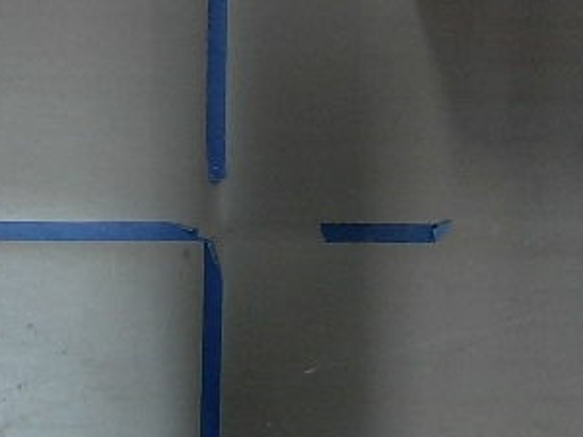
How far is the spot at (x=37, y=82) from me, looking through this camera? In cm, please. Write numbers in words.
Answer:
forty-five centimetres
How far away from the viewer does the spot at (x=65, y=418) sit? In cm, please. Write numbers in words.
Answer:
forty-seven centimetres
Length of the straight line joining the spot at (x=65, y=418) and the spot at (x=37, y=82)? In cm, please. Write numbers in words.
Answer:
eighteen centimetres
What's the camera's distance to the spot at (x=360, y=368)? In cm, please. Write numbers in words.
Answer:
forty-nine centimetres
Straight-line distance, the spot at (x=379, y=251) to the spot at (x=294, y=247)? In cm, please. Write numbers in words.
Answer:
four centimetres
